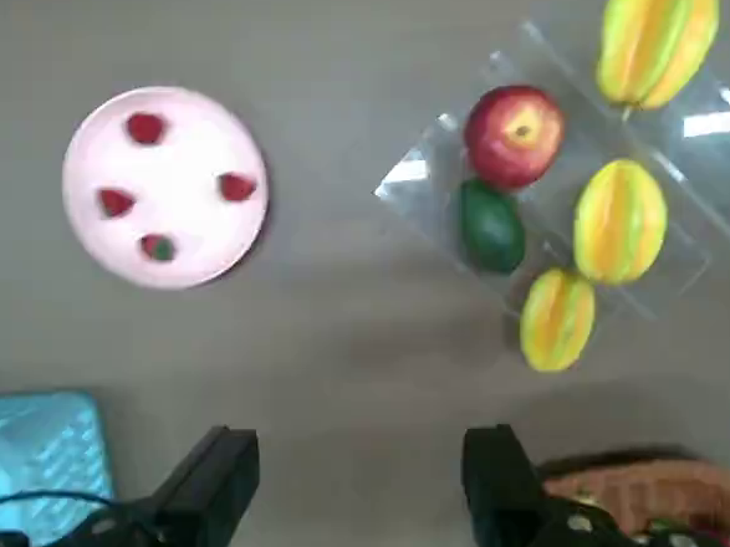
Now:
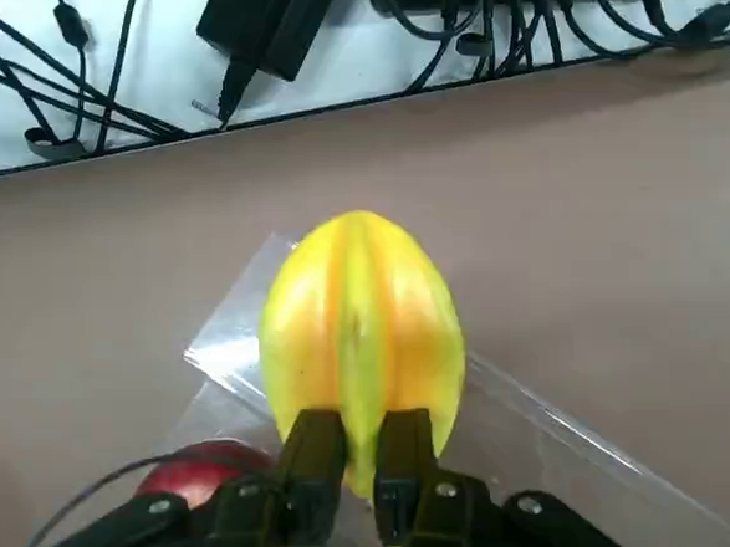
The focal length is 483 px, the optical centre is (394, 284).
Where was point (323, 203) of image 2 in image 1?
out of view
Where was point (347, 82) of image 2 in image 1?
out of view
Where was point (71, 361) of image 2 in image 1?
[334, 63]
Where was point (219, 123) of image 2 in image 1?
out of view
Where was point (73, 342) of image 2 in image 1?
[336, 49]
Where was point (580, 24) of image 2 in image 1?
out of view
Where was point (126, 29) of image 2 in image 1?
out of view
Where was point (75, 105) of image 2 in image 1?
out of view
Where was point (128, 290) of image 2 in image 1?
[379, 13]
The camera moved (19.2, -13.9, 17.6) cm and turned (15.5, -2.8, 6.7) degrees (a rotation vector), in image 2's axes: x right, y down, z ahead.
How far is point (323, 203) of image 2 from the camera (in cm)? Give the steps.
Match in image 1: out of view, so can't triangulate
Estimated depth: about 38.0 cm
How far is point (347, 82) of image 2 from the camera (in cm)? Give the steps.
Match in image 1: out of view, so can't triangulate
Estimated depth: about 39.6 cm
